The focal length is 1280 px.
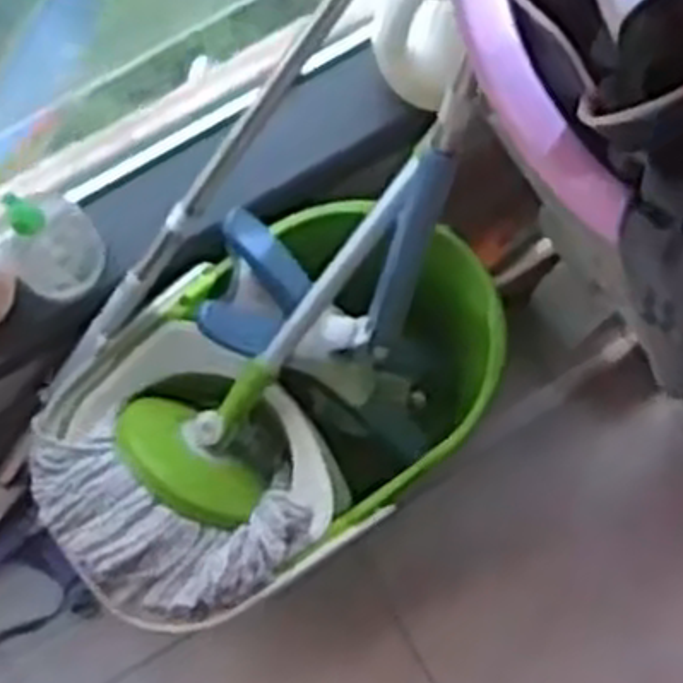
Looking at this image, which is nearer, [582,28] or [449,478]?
[582,28]

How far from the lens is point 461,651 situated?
148.1 centimetres

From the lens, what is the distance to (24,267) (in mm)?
1262

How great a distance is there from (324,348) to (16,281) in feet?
1.011

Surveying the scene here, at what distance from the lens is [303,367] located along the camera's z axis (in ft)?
4.277

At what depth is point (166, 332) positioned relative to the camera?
4.228 ft

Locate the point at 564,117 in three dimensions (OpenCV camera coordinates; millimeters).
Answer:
(101, -102, 573)

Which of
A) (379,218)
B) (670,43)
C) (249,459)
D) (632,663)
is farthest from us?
(632,663)

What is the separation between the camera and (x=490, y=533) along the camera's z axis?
1.497 metres

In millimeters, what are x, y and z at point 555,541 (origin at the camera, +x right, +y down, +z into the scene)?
(247, 230, 1480)

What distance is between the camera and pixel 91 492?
1.227m

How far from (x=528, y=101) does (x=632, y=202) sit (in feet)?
0.223

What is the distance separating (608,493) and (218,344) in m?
0.503

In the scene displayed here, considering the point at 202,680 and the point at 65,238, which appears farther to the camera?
the point at 202,680

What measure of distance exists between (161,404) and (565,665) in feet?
1.792

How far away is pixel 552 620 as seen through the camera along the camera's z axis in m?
1.468

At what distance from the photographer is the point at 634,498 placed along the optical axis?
1460mm

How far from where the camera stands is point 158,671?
151.0cm

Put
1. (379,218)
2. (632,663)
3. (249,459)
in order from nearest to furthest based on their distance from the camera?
(379,218), (249,459), (632,663)

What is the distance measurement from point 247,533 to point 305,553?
0.058 meters

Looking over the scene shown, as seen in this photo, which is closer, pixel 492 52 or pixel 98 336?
pixel 492 52

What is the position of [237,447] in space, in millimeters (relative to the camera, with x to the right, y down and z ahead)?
(-104, 105, 1294)

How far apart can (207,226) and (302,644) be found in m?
0.525
